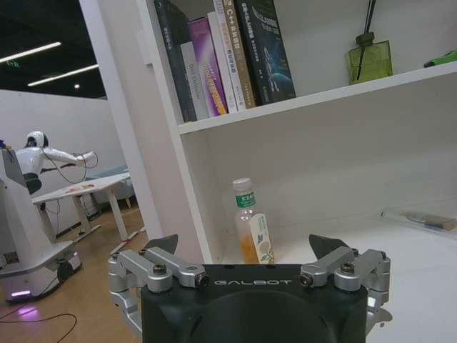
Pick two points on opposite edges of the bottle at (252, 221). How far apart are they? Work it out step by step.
True size ≈ 6.5 cm
Opposite edges: (235, 225), (265, 219)
Apparent size = √((265 - 235)² + (225 - 219)²) = 31 px
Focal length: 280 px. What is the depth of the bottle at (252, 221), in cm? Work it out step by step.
Depth = focal length · true size / apparent size = 280 · 6.5 / 31 = 58.7 cm
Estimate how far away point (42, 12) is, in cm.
452.6
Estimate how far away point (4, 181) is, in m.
2.191
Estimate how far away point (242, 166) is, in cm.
78.8
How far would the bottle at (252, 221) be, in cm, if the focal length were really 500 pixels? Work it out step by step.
Depth = focal length · true size / apparent size = 500 · 6.5 / 31 = 104.8 cm
